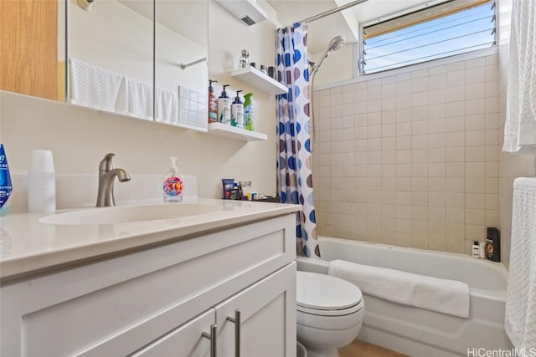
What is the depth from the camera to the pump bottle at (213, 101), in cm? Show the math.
Edge pixels: (213, 80), (212, 122)
Actual size across the line of sight ~ 23.3 cm
Size in the image = sqrt((213 - 212)**2 + (122 - 80)**2) = 42 px
Focal length ~ 260 px
Depth = focal length * actual size / size in the image = 260 * 23.3 / 42 = 144.2 cm
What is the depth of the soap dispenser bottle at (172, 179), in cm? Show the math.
Edge pixels: (173, 156), (172, 202)
Actual size across the line of sight ~ 19.7 cm
Size in the image = sqrt((173 - 172)**2 + (202 - 156)**2) = 46 px
Depth = focal length * actual size / size in the image = 260 * 19.7 / 46 = 111.3 cm
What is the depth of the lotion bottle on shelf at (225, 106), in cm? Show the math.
Edge pixels: (224, 84), (224, 123)
Actual size across the line of sight ~ 22.4 cm
Size in the image = 123 - 84 = 39 px
Depth = focal length * actual size / size in the image = 260 * 22.4 / 39 = 149.3 cm
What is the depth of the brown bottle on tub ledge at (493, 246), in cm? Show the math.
Edge pixels: (493, 226), (492, 261)
Actual size across the line of sight ~ 23.2 cm
Size in the image = sqrt((493 - 492)**2 + (261 - 226)**2) = 35 px
Depth = focal length * actual size / size in the image = 260 * 23.2 / 35 = 172.3 cm
